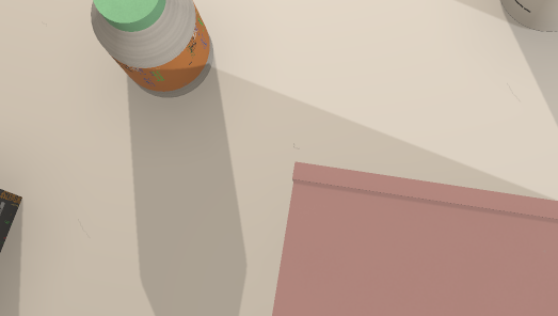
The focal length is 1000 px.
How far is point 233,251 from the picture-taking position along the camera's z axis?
0.512 metres

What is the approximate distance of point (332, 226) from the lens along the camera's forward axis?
0.984 ft

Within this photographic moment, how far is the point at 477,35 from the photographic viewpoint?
0.521 m

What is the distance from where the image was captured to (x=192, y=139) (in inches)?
20.58

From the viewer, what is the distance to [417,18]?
0.525 metres

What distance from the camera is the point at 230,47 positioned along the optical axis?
1.737 ft

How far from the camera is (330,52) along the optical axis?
0.525 m

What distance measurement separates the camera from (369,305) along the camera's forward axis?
295 mm

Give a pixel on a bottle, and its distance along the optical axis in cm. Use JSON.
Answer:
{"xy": [150, 27], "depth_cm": 43.9}
